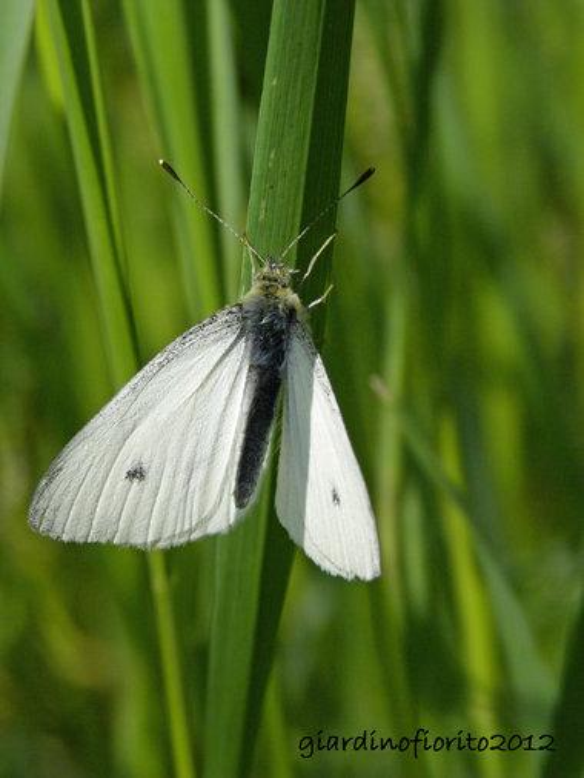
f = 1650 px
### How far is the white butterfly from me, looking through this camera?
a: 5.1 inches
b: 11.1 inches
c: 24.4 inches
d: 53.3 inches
a

